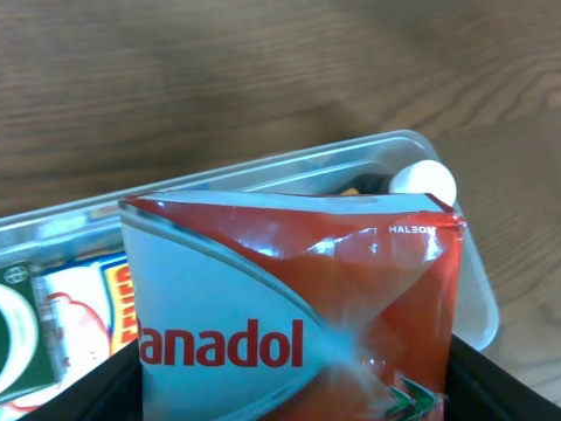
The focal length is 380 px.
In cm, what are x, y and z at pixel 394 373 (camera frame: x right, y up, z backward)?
(2.1, -3.0, -7.0)

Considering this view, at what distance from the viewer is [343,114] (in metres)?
0.33

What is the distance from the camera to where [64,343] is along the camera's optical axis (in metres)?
0.21

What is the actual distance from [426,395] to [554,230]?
1.274 feet

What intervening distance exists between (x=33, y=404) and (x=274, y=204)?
0.594 feet

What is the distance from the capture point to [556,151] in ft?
1.31

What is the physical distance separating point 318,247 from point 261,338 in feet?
0.06

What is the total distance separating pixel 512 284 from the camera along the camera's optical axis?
0.34 meters

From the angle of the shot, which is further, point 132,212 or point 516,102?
point 516,102

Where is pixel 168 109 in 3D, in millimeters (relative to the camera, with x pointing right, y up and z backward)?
(-84, 77, -288)

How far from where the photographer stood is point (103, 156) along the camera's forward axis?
10.49 inches

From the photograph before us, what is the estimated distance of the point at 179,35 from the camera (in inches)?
12.02

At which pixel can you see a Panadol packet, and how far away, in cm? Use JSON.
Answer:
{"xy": [296, 291], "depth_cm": 6.8}

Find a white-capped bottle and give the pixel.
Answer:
(423, 185)

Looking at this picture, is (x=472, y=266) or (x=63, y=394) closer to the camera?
(x=63, y=394)

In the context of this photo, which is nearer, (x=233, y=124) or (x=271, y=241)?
(x=271, y=241)

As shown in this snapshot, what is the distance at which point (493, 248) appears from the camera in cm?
34.5

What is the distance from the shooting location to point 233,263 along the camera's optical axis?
67 millimetres

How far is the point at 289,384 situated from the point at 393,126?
1.028 feet
